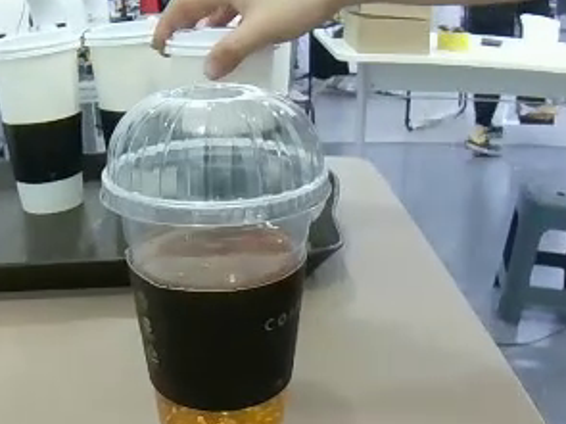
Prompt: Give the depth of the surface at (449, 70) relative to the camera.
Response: ~67.3 inches

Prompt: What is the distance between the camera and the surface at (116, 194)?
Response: ~9.9 inches

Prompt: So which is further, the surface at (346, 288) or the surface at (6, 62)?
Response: the surface at (6, 62)

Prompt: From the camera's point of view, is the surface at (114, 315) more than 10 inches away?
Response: yes

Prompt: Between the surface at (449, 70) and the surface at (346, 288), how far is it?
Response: ~52.5 inches

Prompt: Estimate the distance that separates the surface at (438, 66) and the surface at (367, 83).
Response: ~7.2 inches

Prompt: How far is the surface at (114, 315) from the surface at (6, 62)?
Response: ~10.6 inches

